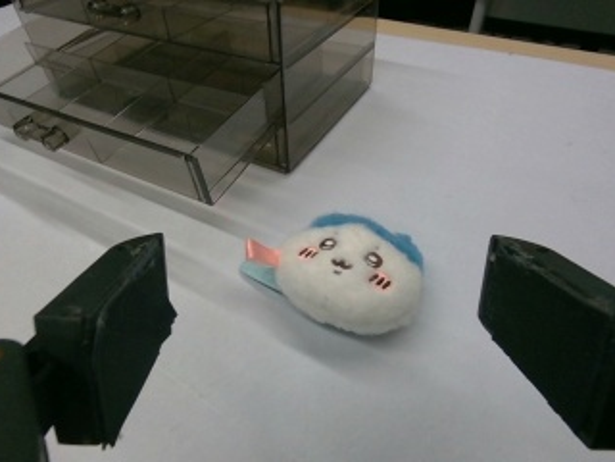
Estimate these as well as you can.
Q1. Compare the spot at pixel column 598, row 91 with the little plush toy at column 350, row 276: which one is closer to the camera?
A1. The little plush toy at column 350, row 276.

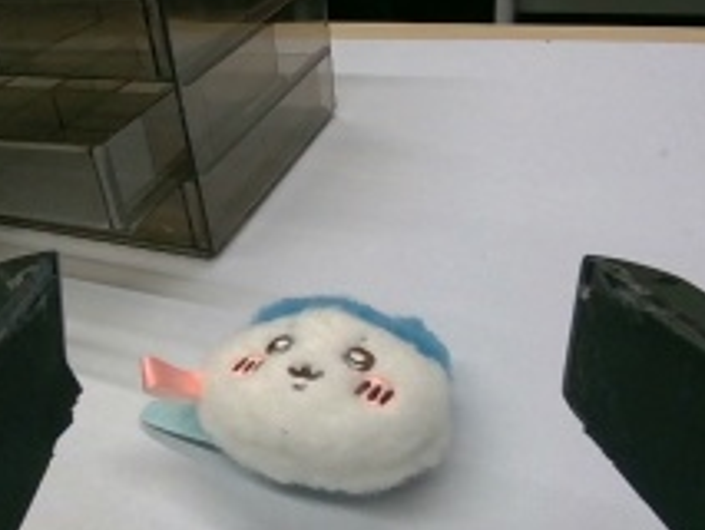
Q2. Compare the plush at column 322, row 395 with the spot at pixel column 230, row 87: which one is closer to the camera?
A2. The plush at column 322, row 395.

